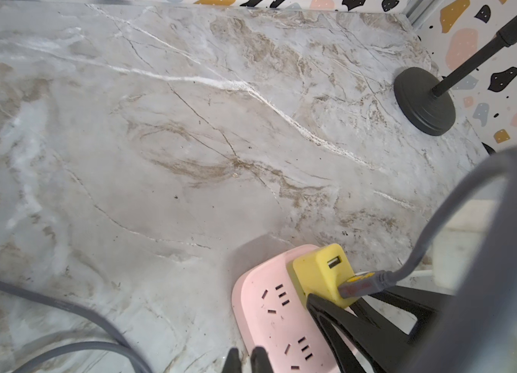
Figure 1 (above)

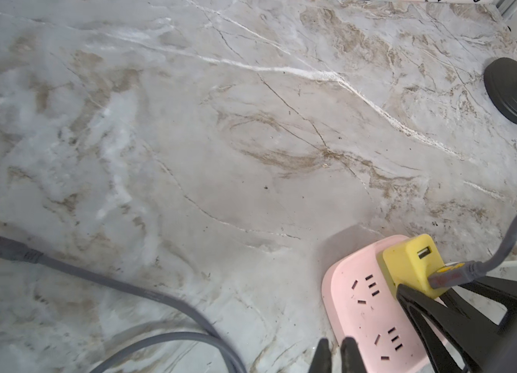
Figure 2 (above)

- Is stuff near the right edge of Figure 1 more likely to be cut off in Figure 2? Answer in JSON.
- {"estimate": "yes"}
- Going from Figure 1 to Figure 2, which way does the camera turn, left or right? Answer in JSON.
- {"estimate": "left"}
